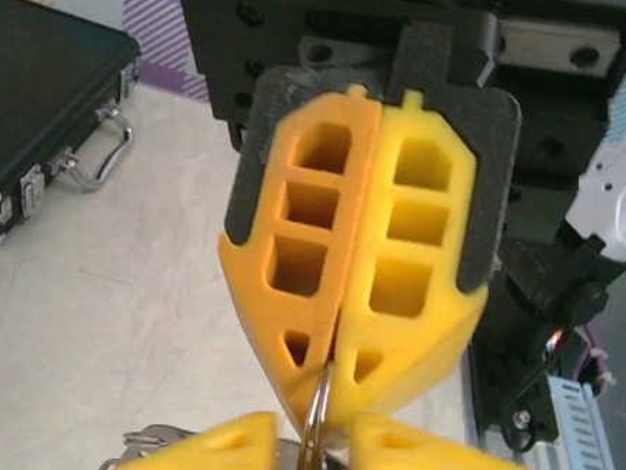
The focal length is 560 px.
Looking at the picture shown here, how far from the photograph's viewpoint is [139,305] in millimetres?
446

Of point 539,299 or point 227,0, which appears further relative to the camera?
point 539,299

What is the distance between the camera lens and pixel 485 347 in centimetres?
49.1

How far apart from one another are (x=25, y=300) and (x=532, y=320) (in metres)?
0.40

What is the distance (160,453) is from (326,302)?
37 mm

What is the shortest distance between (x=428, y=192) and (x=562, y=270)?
14.02 inches

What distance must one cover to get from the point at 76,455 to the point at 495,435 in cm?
31.2

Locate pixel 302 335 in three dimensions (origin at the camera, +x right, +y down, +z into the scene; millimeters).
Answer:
(-2, 18, 99)

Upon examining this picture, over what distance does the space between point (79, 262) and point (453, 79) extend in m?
0.41

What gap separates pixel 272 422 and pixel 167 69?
72.2 centimetres

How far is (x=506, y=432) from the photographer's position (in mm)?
448

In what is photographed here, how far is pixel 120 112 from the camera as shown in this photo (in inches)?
22.62

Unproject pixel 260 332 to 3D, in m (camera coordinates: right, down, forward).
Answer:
(-0.009, 0.017, 0.100)

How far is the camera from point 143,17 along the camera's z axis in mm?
698

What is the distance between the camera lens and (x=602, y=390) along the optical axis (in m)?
0.52

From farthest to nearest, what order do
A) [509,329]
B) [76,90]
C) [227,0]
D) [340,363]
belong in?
[76,90] > [509,329] > [227,0] > [340,363]

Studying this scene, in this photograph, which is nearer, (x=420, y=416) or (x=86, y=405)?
(x=86, y=405)

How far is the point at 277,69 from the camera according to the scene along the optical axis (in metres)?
0.11

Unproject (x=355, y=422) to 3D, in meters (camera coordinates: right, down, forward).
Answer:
(0.006, 0.028, 0.085)

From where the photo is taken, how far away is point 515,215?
0.511 ft

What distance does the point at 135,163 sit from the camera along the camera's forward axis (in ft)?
1.85

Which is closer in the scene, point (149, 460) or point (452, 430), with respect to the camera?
point (149, 460)

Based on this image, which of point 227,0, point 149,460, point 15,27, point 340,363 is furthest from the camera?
point 15,27
